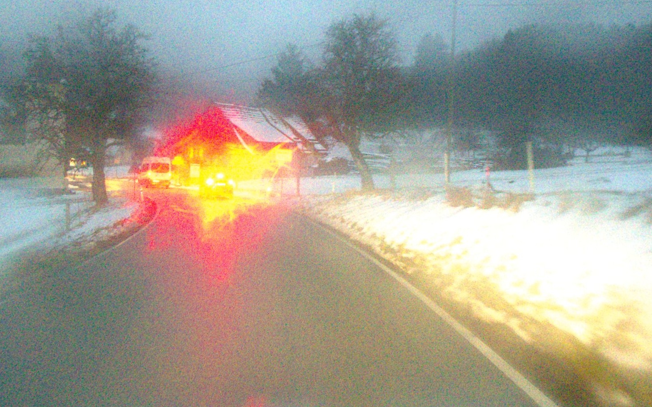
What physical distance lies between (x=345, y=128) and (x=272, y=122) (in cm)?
1265

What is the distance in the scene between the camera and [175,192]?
72.9 metres

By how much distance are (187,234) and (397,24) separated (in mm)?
13432

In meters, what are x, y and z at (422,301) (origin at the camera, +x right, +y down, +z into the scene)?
(1.20, 1.17, 9.08)

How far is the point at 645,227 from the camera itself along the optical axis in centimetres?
803

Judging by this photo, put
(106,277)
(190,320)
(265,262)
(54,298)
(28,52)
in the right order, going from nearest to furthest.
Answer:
(190,320)
(54,298)
(106,277)
(265,262)
(28,52)

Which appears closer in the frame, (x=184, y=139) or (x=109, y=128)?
(x=109, y=128)

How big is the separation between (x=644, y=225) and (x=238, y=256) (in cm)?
839

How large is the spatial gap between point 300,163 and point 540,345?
114 feet

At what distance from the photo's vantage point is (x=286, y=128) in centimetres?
4057

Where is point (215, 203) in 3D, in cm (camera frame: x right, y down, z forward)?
(-668, 1, 4387)

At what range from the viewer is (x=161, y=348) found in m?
6.72

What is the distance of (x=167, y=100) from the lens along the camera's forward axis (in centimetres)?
4478

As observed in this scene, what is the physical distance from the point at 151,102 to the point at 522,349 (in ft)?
135

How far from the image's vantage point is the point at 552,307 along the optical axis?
703 cm

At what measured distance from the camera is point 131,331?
7.46 metres

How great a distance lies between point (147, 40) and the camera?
41.8 metres

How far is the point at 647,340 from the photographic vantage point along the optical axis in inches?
210

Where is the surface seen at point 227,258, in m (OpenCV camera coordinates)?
(-1.90, 1.01, 14.05)

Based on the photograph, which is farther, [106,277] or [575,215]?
[106,277]

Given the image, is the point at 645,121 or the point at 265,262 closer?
the point at 265,262

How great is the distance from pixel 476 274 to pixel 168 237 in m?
12.0

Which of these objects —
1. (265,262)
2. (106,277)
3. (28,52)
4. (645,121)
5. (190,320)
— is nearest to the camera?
(190,320)
